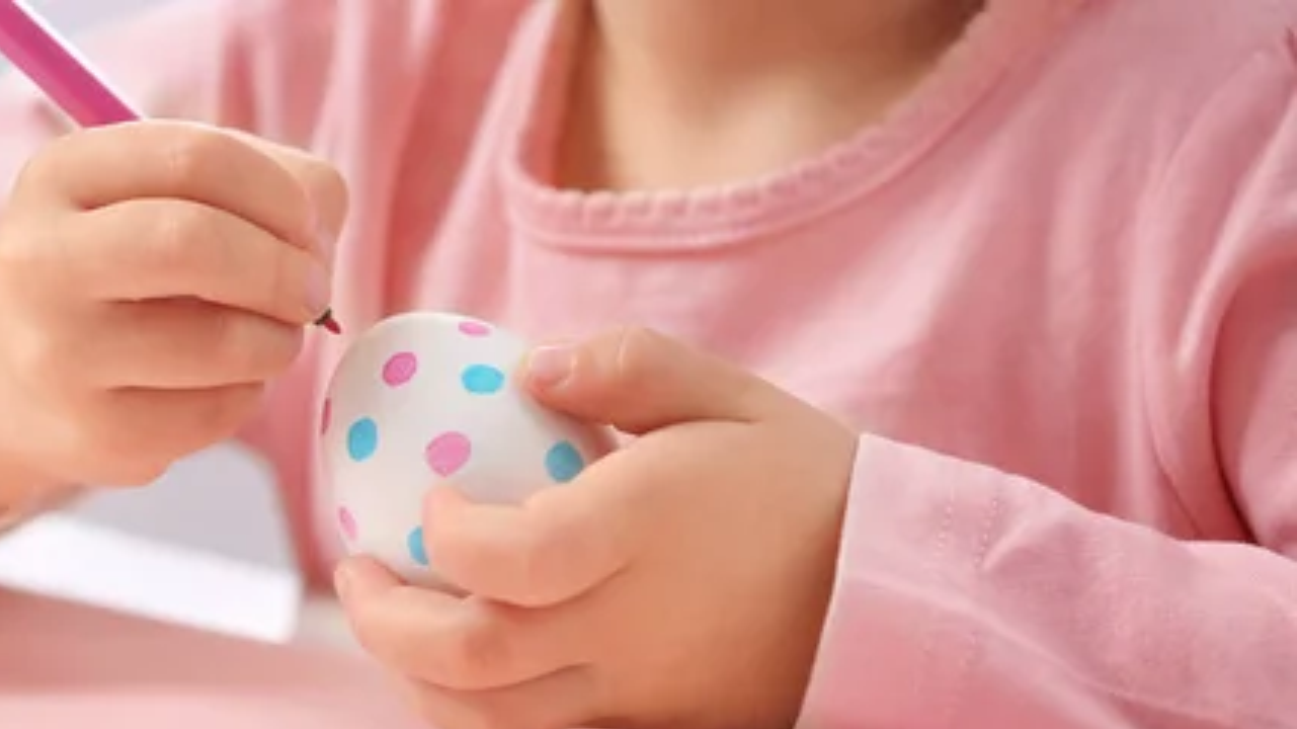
**Quick one: is the small decorative egg at column 435, row 432 under 20 mm wide? (Y/N)**
N

**What's the camera depth reading for the small decorative egg at column 435, row 432 (millimetres)? Digits only.**
588

